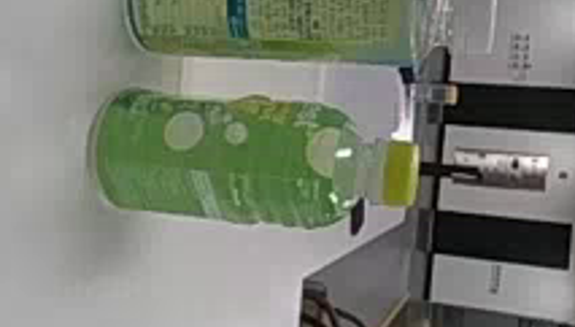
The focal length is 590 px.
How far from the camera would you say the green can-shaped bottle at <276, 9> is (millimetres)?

About 252 mm.

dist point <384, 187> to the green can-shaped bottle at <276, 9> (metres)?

~0.089 m

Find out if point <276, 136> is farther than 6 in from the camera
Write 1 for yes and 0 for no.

1

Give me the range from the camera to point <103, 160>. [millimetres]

Maybe 267 mm.

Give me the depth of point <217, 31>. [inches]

The camera is 10.6 in from point <217, 31>.

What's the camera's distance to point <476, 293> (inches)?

The camera is 265.1 in from point <476, 293>.

